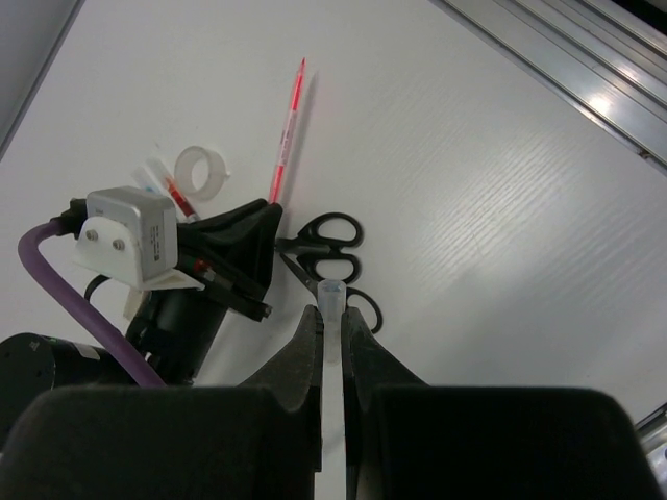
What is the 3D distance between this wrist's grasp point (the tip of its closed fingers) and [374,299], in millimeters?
204

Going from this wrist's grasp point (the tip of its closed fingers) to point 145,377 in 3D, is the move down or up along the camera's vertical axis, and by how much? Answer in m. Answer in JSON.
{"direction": "down", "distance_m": 0.040}

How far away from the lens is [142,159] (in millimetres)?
456

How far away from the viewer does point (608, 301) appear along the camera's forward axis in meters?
0.282

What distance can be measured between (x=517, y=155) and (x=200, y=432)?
320 millimetres

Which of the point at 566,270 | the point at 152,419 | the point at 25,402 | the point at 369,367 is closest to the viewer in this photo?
the point at 152,419

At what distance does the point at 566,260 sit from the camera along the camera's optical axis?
0.958 feet

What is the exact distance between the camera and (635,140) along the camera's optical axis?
275mm

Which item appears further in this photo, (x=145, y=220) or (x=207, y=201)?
(x=207, y=201)

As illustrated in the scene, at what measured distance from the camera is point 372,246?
0.350 m

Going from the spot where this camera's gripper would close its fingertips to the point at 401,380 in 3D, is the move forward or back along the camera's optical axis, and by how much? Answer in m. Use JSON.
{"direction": "back", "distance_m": 0.069}

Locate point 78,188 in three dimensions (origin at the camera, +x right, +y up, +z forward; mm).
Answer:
(-320, 80, 499)

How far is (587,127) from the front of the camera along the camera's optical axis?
0.938 ft

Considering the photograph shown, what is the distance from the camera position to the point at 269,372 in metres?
0.086

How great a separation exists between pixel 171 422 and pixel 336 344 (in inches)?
4.05

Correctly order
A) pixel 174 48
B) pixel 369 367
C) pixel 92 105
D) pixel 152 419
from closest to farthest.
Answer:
1. pixel 152 419
2. pixel 369 367
3. pixel 174 48
4. pixel 92 105

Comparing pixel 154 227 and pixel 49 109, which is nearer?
pixel 154 227

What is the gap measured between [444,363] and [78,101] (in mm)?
518

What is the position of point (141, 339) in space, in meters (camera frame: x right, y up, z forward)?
(-0.128, -0.056, 0.263)

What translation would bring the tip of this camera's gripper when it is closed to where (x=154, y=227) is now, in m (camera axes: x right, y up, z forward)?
(-0.093, 0.036, 0.062)

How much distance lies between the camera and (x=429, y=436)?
0.105ft

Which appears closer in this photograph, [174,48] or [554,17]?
[554,17]

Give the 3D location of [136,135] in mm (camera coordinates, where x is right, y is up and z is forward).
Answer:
(-229, 132, 460)

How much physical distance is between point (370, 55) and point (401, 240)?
0.526 feet

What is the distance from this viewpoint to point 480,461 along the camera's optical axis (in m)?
0.031

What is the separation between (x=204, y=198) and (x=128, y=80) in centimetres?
18.2

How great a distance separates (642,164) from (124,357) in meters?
0.338
